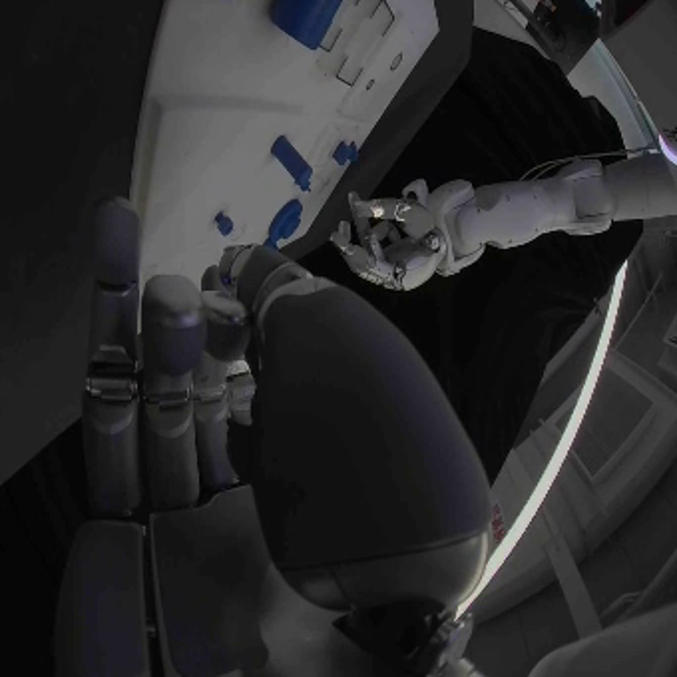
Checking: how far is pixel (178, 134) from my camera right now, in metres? around 0.106 m
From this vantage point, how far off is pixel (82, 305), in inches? around 5.5 in
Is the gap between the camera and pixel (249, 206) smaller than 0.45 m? yes
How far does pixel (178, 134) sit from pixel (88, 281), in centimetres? around 11.1 cm
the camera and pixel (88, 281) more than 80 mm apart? yes
